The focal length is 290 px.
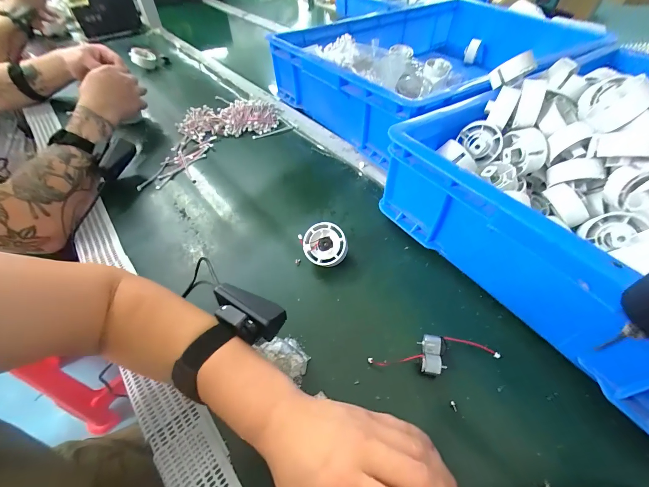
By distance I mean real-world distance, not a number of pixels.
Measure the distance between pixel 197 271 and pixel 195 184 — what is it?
0.20 metres

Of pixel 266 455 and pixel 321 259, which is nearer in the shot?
pixel 266 455

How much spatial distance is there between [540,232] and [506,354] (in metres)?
0.15

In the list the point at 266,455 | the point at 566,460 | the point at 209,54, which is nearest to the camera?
the point at 266,455

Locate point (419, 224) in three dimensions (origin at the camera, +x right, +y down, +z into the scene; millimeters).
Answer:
(123, -25, 383)

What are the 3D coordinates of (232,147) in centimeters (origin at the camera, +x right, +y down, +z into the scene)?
(-18.2, -19.0, 58.0)

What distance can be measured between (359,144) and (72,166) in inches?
17.42

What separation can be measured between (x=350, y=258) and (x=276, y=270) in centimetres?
10.0

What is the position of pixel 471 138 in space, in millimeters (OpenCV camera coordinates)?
(192, -138, 385)

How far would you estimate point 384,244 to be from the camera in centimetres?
41.0

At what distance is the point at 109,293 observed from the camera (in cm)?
25.3

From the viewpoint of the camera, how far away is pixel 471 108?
0.39 meters

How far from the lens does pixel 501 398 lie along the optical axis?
290 millimetres

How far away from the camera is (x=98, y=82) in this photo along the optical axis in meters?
0.51

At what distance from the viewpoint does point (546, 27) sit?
0.62 m

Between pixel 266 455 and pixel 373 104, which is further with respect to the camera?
pixel 373 104

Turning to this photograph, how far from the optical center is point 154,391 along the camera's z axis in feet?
0.97

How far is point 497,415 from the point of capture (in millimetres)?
281

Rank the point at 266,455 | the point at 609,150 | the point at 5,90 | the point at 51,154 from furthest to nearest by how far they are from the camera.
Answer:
1. the point at 5,90
2. the point at 51,154
3. the point at 609,150
4. the point at 266,455

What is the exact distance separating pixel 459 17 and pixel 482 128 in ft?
2.02

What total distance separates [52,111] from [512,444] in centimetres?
97.7

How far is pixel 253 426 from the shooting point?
8.31 inches
